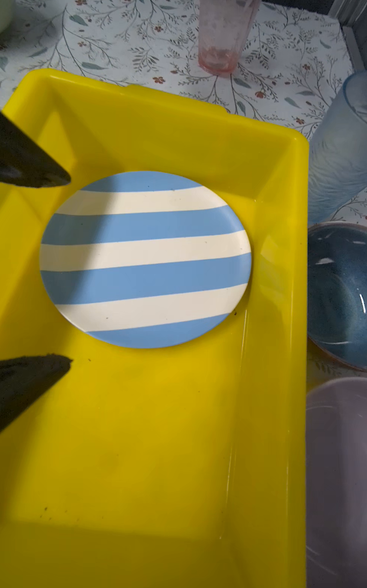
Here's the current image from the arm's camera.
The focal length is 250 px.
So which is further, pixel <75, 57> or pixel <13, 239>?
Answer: Pixel <75, 57>
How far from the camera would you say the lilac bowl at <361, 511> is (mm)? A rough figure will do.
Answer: 233 mm
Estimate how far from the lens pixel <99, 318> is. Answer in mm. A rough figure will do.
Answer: 239 mm
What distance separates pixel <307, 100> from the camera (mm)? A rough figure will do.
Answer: 382 mm
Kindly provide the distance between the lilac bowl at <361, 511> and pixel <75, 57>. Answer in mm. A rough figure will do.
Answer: 631 mm
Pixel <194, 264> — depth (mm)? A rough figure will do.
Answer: 265 mm
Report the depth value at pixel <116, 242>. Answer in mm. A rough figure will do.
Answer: 263 mm
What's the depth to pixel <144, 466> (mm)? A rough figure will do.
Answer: 223 mm
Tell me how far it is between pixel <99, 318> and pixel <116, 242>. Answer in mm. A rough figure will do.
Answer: 80 mm
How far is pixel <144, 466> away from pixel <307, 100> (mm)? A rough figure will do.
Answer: 535 mm
